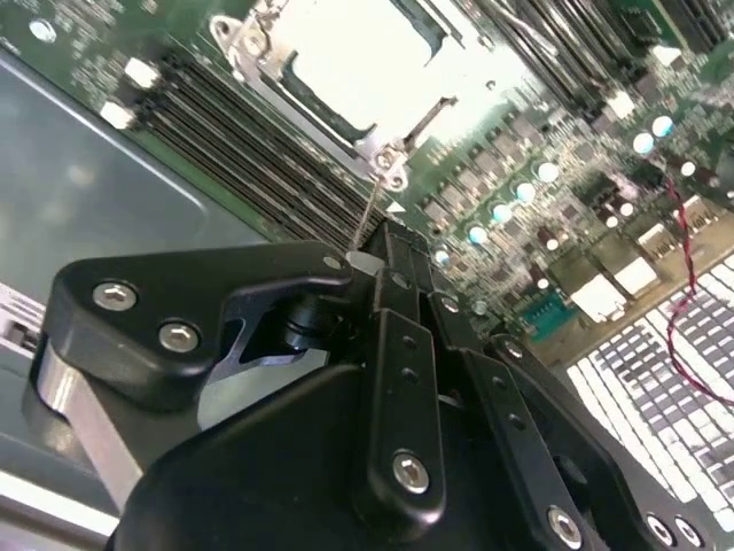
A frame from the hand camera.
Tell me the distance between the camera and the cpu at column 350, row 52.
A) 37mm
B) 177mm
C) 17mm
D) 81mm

B

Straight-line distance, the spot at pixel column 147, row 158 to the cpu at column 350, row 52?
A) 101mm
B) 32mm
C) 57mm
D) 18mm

A

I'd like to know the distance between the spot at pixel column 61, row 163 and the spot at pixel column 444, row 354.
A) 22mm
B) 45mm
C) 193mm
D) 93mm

C

